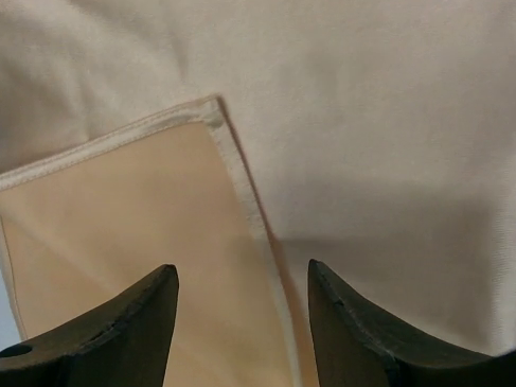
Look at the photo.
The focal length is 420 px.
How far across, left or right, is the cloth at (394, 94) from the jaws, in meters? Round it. 0.06 m to the right
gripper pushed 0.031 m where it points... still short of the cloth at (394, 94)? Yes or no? Yes
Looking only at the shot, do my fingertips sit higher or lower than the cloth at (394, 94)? Lower
